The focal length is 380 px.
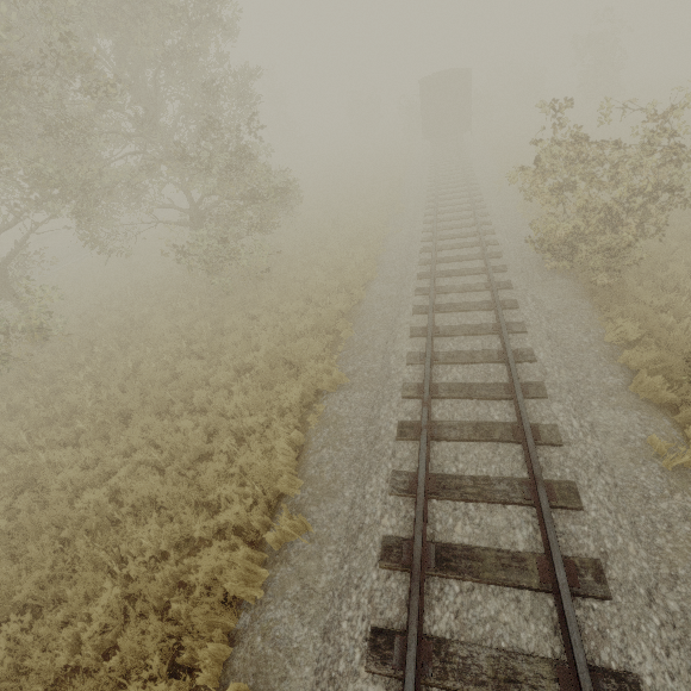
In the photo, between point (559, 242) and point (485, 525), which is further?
point (559, 242)

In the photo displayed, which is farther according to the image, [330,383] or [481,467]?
[330,383]

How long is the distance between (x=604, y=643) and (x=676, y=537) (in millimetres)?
1729

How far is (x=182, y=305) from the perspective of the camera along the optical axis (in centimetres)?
1347

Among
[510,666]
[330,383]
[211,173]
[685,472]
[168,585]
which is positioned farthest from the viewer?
[211,173]

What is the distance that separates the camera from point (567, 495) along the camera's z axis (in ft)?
16.8

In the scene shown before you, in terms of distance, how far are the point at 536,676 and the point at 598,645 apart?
73 centimetres

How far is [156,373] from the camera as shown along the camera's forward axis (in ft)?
33.2

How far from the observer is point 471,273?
10966 millimetres

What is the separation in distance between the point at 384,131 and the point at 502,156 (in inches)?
1254

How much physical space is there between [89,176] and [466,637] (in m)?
13.2

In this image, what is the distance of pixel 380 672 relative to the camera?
3.93m

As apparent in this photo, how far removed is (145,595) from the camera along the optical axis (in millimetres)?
5407

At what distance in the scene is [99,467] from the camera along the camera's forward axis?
781 centimetres

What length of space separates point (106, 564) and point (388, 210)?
58.3ft

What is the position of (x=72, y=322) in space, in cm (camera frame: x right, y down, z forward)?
(-1053, -90, 1446)

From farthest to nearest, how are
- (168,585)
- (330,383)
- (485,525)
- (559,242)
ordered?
(559,242) > (330,383) > (168,585) > (485,525)

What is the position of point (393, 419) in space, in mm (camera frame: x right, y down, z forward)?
(859, 1330, 6868)

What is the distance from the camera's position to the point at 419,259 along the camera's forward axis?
41.0 feet

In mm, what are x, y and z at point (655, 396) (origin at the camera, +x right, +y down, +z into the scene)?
(5221, 848, 6534)

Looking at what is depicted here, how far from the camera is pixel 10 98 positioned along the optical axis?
9.22 metres

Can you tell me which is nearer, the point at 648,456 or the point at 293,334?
the point at 648,456
